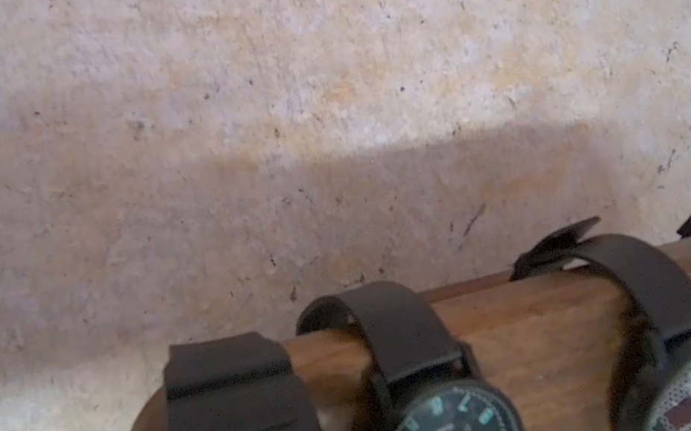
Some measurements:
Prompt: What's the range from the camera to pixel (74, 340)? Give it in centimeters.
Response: Approximately 16.8 cm.

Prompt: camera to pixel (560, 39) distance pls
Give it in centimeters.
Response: Approximately 27.9 cm.

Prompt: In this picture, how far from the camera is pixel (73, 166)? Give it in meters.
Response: Approximately 0.180 m.

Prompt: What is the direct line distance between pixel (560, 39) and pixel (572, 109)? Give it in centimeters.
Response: Approximately 3.5 cm.

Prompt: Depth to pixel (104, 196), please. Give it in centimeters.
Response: Approximately 18.2 cm.

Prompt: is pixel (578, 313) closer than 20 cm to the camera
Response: Yes.

